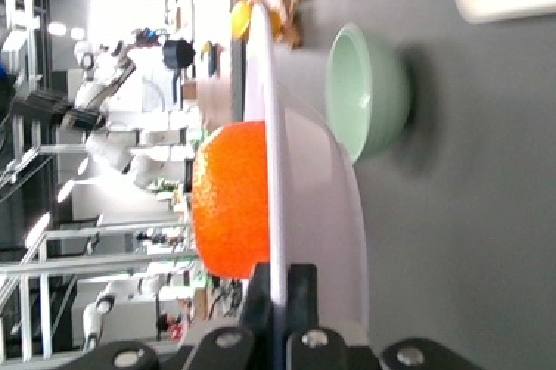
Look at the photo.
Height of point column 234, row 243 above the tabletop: 20.5 cm
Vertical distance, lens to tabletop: 22.9 cm
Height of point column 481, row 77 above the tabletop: 0.0 cm
